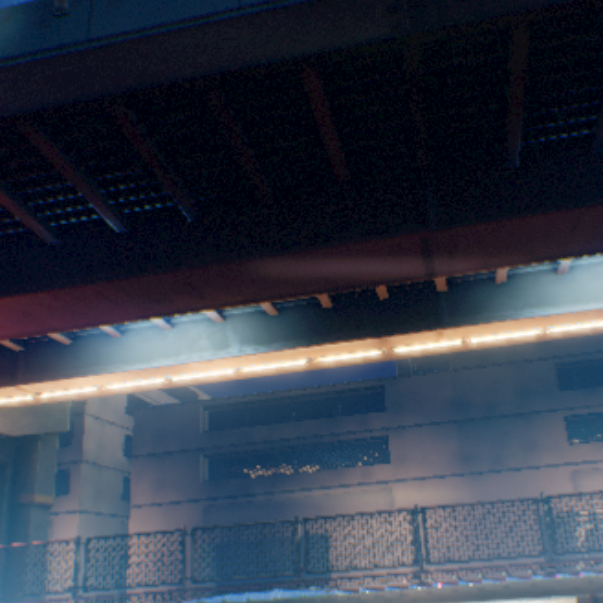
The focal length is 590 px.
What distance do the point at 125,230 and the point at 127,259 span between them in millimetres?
723

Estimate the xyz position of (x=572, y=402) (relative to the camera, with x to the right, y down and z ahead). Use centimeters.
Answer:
(1481, 545, 2995)

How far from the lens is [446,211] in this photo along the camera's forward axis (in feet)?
41.0

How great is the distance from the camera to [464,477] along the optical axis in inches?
1178

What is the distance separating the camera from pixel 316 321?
1836cm

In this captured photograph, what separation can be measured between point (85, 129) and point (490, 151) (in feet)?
26.4

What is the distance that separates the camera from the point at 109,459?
3892 cm

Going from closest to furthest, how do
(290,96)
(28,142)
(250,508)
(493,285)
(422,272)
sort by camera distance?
(290,96) < (28,142) < (422,272) < (493,285) < (250,508)

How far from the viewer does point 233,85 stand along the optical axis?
1139cm

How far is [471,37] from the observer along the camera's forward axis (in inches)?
409

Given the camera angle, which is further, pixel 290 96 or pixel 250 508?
pixel 250 508

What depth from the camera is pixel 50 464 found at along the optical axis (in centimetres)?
2536

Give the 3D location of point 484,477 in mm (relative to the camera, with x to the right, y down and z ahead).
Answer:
(9915, 9473, 29628)

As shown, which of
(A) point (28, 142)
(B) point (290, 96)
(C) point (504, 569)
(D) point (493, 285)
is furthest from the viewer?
(D) point (493, 285)

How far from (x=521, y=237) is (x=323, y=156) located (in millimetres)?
4541

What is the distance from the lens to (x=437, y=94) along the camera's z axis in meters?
11.5

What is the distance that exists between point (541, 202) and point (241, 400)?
2633cm

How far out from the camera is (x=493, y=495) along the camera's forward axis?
2908cm

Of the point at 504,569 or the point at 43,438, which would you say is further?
the point at 43,438

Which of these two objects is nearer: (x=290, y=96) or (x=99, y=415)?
(x=290, y=96)

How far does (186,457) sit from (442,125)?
28.0 m

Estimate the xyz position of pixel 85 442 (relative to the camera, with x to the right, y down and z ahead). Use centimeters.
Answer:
(-1309, 888, 3701)

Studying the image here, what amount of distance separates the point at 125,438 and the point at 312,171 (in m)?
32.9
